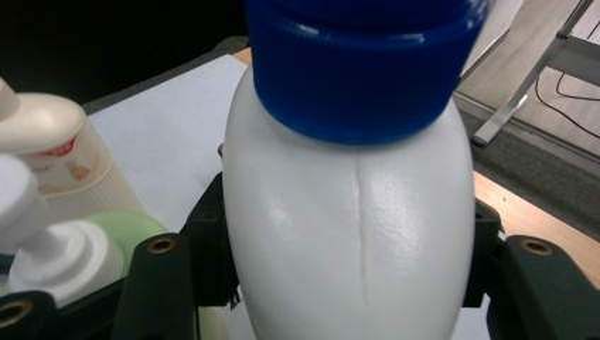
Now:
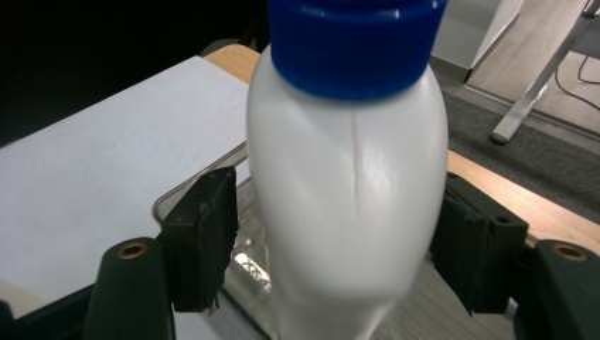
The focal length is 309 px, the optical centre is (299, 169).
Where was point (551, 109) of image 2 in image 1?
[529, 118]
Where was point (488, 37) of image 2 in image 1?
[478, 48]
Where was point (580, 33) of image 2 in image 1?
[555, 51]
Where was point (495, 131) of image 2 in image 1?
[477, 134]
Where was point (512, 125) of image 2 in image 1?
[492, 130]
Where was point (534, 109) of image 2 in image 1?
[513, 117]
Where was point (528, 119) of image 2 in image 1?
[507, 125]
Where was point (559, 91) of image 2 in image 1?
[538, 102]
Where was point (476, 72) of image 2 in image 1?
[465, 81]
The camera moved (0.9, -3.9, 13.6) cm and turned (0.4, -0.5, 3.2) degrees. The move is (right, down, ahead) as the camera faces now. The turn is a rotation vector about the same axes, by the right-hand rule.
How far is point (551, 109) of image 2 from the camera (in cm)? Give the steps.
Match in image 1: (529, 118)
Lens distortion: small
Without the rotation = (529, 118) rotated by (-0.4, 0.5, -3.2) degrees = (530, 107)
Parallax in x = 530 - 551 = -21 px
Pixels from centre = 530 - 299 = 231 px
Depth = (focal length * move right - pixels from centre * move ahead) / parallax = (309 * 0.9 - 231 * 13.6) / (-21) = (278.1 - 3141.6) / (-21) = -2863.5 / (-21) = 136.4 cm
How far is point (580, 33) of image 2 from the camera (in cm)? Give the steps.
Match in image 1: (555, 51)
Lens distortion: small
Without the rotation = (555, 51) rotated by (-0.4, 0.5, -3.2) degrees = (552, 38)
Parallax in x = 552 - 580 = -28 px
Pixels from centre = 552 - 299 = 253 px
Depth = (focal length * move right - pixels from centre * move ahead) / parallax = (309 * 0.9 - 253 * 13.6) / (-28) = (278.1 - 3440.8) / (-28) = -3162.7 / (-28) = 113.0 cm
